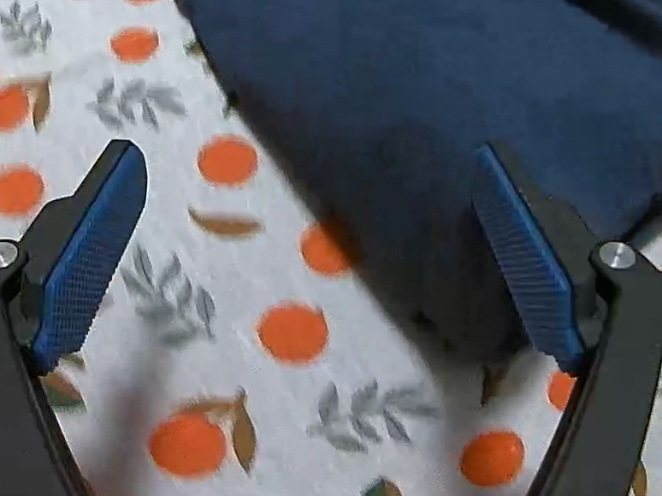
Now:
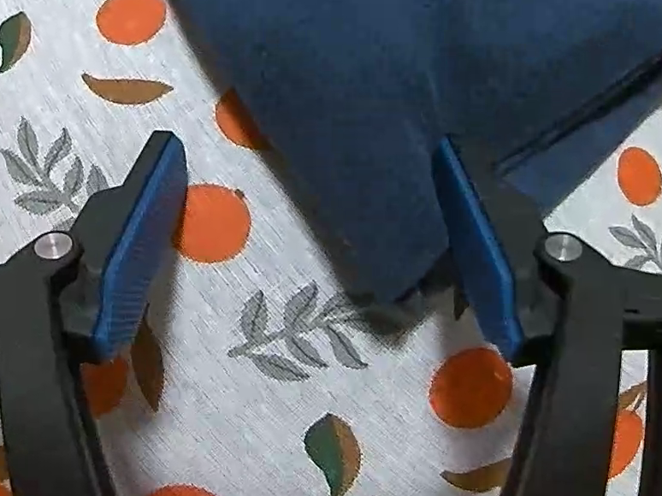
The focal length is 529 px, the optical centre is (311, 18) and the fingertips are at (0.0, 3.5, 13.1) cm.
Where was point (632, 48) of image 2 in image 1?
[645, 183]
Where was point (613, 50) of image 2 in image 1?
[629, 184]
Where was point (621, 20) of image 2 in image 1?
[638, 157]
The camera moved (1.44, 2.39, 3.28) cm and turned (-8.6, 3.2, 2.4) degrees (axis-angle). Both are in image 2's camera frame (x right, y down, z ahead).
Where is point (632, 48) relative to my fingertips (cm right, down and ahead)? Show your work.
In image 1: (645, 183)
Lens distortion: too large to triangulate
Depth by eye: about 14.1 cm
Right of the camera: about 9.9 cm
Down from the camera: about 0.9 cm
From the fingertips = (right, down, depth) - fingertips = (9.9, 0.9, 14.1) - (0.0, 3.5, 13.1) = (9.9, -2.6, 1.0) cm
Between the fingers? no
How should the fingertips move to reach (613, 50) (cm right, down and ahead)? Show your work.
In image 1: (629, 184)
Lens distortion: too large to triangulate
Depth by eye: about 13.8 cm
Right of the camera: about 9.0 cm
Down from the camera: about 0.9 cm
From the fingertips = (right, down, depth) - fingertips = (9.0, 0.9, 13.8) - (0.0, 3.5, 13.1) = (9.0, -2.6, 0.7) cm
Between the fingers? no
